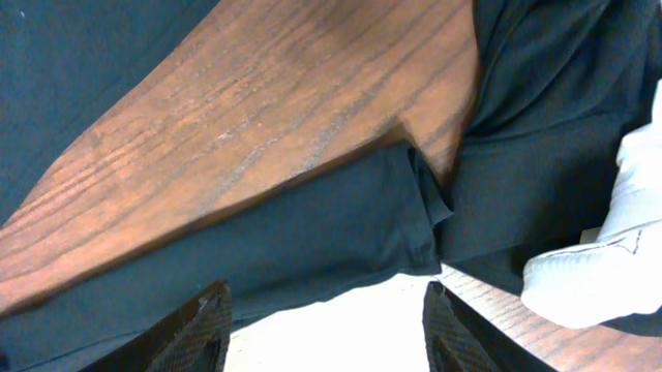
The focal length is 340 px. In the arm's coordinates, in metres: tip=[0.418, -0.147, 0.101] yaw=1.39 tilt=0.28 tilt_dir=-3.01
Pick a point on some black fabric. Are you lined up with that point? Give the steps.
Black fabric: pixel (84, 47)
Where the gripper would land: (345, 212)
Gap right in the picture ≈ -0.160 m
Gap up in the picture ≈ 0.100 m
Picture right, in the arm's axes = (cos(yaw), sin(yaw)) = (cos(1.39), sin(1.39)) = (0.180, 0.984)
Picture up, in the arm's axes = (-sin(yaw), cos(yaw)) = (-0.984, 0.180)
Move = gap right × picture right + gap up × picture up = -0.160 × (0.180, 0.984) + 0.100 × (-0.984, 0.180) = (-0.127, -0.139) m
New position = tip + move = (0.418, -0.147) + (-0.127, -0.139) = (0.291, -0.286) m
Distance to move = √((-0.127)² + (-0.139)²) = 0.188 m
Lined up (within 0.02 m)? 0.188 ≥ 0.02, so no
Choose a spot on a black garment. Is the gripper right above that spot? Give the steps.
Black garment: pixel (571, 52)
Where the gripper would land: (345, 212)
Gap right in the picture ≈ 0.106 m
Gap up in the picture ≈ 0.086 m
Picture right, in the arm's axes = (cos(yaw), sin(yaw)) = (cos(1.39), sin(1.39)) = (0.180, 0.984)
Picture up, in the arm's axes = (-sin(yaw), cos(yaw)) = (-0.984, 0.180)
Move = gap right × picture right + gap up × picture up = 0.106 × (0.180, 0.984) + 0.086 × (-0.984, 0.180) = (-0.066, 0.120) m
New position = tip + move = (0.418, -0.147) + (-0.066, 0.120) = (0.352, -0.027) m
Distance to move = √((-0.066)² + 0.120²) = 0.137 m
Lined up (within 0.02 m)? 0.137 ≥ 0.02, so no
